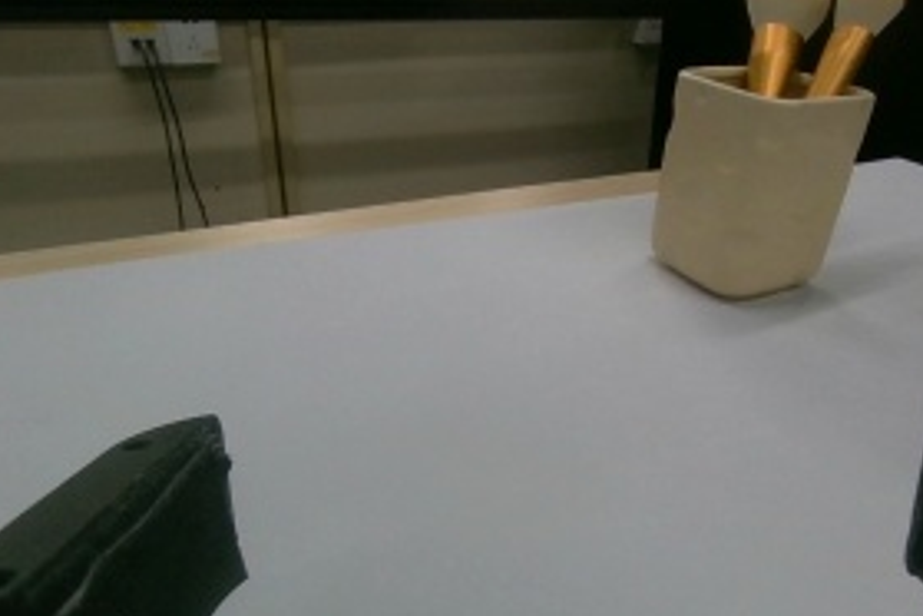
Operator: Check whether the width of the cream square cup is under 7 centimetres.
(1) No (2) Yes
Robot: 1
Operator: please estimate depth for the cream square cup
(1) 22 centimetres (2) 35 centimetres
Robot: 2
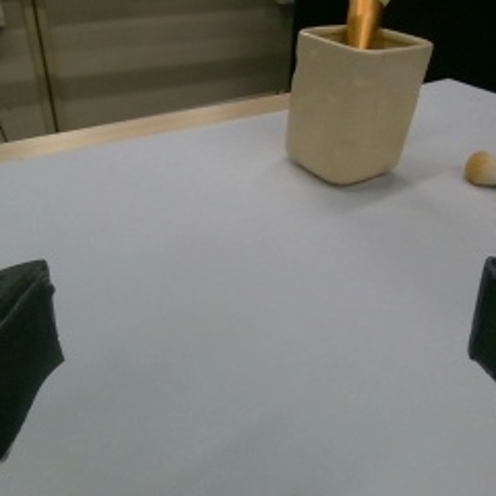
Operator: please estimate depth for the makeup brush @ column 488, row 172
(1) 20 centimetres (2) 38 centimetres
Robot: 2
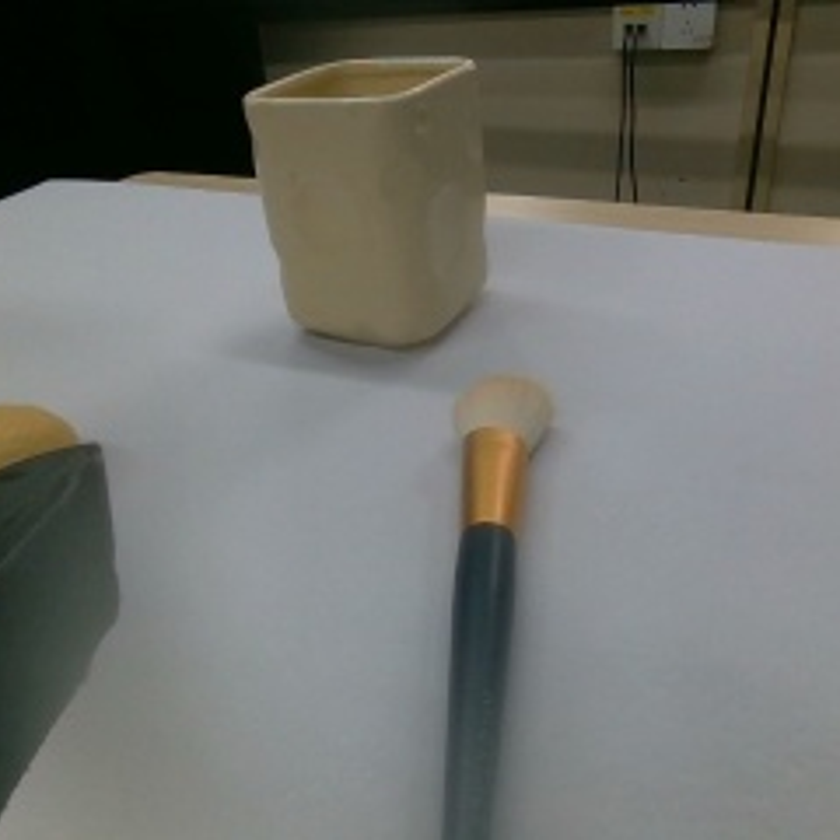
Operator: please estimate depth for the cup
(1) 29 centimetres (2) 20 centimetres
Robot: 1
